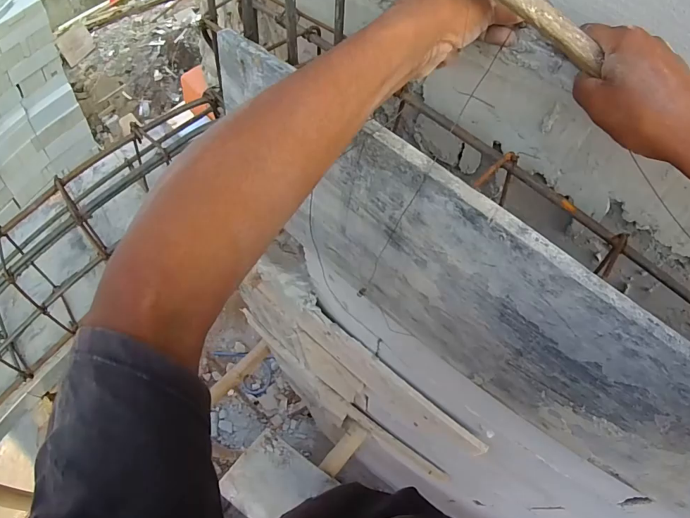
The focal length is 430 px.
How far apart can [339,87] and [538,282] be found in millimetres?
186

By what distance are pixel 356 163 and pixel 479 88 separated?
0.15 meters

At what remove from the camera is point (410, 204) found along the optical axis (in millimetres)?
334

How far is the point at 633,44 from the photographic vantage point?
198 millimetres

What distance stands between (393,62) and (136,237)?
181 mm

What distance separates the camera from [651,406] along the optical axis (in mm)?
270

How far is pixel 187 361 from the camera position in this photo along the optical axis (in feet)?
0.72

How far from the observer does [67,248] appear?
612 mm

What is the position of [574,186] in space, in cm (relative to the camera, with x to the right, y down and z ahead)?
(22.4, -6.9, 37.9)

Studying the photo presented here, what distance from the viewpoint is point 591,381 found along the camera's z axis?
1.006 ft

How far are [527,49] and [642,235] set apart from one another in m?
0.22

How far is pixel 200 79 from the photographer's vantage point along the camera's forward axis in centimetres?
78.7

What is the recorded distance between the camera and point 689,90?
7.01 inches

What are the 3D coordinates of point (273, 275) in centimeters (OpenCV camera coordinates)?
(-12.4, 2.9, 73.8)

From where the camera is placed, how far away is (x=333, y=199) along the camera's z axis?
0.42 m

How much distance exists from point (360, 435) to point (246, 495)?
43.9 cm

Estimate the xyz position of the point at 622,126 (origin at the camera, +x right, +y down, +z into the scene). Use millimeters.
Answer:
(166, -79, 213)
